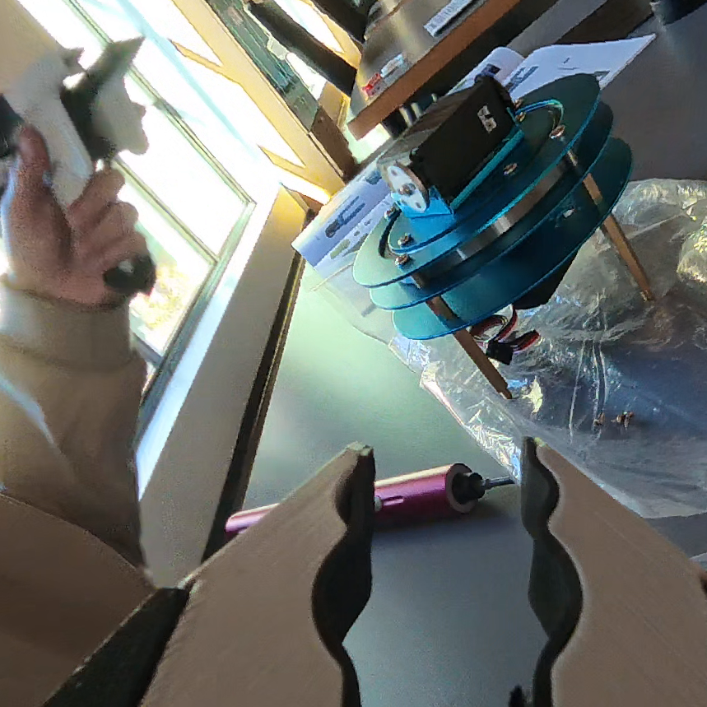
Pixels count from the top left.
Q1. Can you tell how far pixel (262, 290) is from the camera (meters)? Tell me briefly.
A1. About 3.956 m.

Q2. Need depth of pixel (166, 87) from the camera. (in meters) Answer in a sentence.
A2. It's roughly 5.089 m from the lens.

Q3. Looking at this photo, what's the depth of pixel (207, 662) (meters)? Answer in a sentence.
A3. I'd say 0.078 m.

